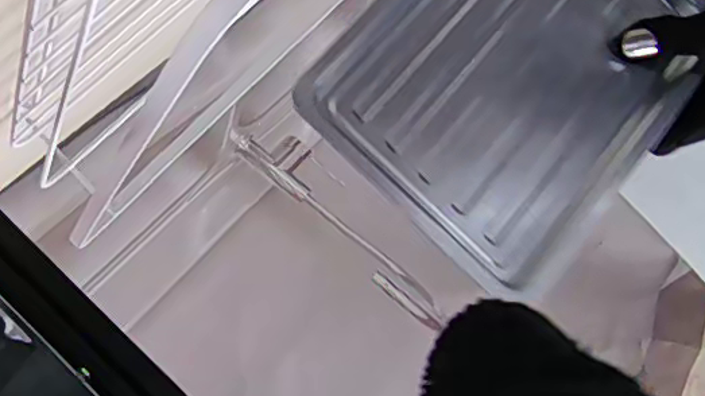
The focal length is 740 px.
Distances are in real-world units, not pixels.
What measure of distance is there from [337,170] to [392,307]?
159 mm

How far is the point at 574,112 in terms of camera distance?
0.460 metres

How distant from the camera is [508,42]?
1.500 ft

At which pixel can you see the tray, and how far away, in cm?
(492,72), 44.9 cm

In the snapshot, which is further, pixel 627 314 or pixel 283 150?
pixel 627 314

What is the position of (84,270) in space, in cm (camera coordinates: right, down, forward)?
(-23.3, 6.0, 61.2)

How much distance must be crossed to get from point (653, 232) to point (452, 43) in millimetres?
739

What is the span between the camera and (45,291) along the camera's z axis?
25.9 cm

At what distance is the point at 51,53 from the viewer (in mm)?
408

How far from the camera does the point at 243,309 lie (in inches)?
26.97

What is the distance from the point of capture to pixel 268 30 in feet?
2.725

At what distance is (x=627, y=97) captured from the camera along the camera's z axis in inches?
18.60

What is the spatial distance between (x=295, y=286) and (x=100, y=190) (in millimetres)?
211

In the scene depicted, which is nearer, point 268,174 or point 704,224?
point 268,174

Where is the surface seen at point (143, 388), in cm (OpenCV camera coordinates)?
(-7.7, 7.1, 26.1)

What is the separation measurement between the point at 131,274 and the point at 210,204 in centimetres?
11.8

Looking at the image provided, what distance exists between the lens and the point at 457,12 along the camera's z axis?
451 mm

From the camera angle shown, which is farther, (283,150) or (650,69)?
(283,150)
